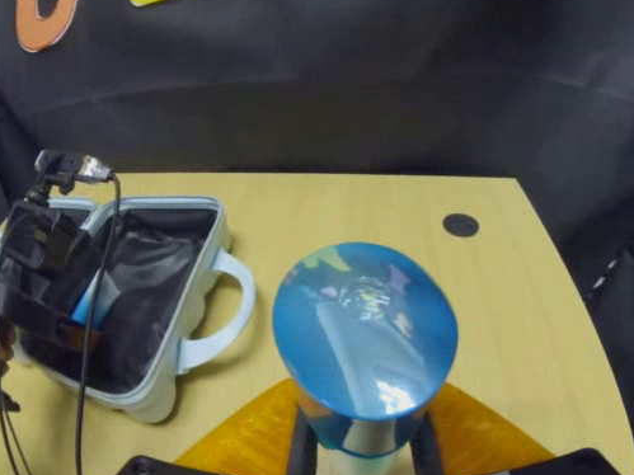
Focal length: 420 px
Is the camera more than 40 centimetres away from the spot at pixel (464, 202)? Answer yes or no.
Yes
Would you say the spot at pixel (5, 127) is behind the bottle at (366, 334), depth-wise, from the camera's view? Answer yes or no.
Yes
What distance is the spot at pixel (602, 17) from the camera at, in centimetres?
50.7
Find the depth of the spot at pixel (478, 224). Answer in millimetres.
626
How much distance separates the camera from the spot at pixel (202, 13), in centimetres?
58.9
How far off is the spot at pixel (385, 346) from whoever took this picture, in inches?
3.0
